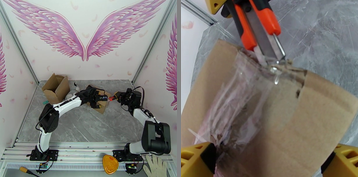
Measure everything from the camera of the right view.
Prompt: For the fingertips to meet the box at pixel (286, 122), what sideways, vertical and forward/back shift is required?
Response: 0.7 cm right, 3.7 cm up and 0.8 cm back from the fingertips.

